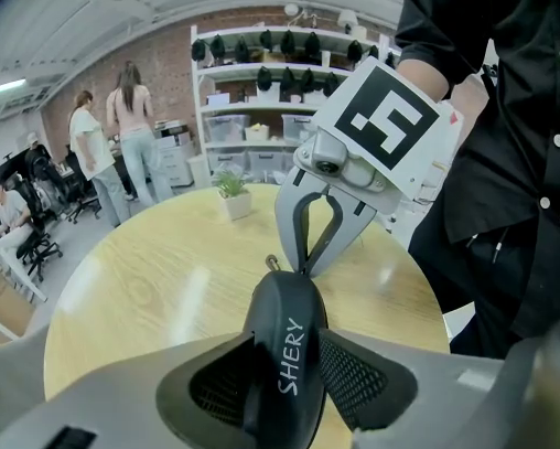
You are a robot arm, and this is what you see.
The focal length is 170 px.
Prompt: Locate any case with one point.
Response: (287,372)

Prompt: Estimate how far from the lens the spot at (345,143) is. Use centimetres.
Response: Looks like 11.2 centimeters.

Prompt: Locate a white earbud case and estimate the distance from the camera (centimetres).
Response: I don't see the white earbud case anywhere in the frame.

Prompt: Camera-to-spot at (332,281) range? Use centimetres.
Response: 19.1 centimeters, roughly.

